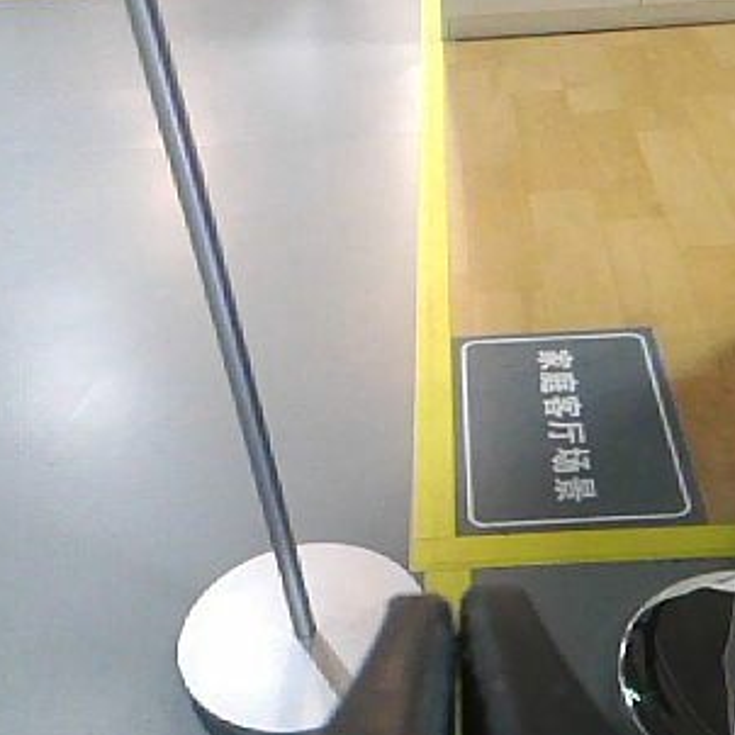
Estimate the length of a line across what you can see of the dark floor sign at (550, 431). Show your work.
Actual span ~ 29.0 cm
Edge pixels: (459, 436), (676, 425)
Apparent span = sqrt((676 - 459)**2 + (436 - 425)**2) = 217 px
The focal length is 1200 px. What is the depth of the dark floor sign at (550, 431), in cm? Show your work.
Depth = focal length * actual span / apparent span = 1200 * 29.0 / 217 = 160.4 cm
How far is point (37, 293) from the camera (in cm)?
199.9
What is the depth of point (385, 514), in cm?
149.4
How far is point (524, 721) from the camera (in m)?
0.089
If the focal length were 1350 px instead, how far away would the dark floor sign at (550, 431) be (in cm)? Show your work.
Depth = focal length * actual span / apparent span = 1350 * 29.0 / 217 = 180.4 cm
